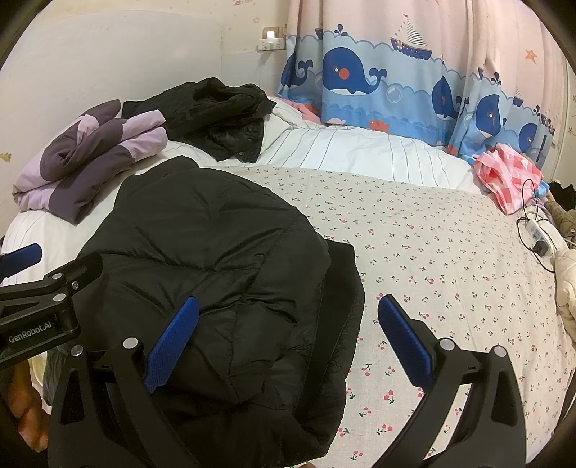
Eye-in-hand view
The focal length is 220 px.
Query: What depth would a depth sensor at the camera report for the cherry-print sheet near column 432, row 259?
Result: 14.5 inches.
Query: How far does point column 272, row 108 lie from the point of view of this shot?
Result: 30.9 inches.
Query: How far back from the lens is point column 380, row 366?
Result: 8.9 inches.
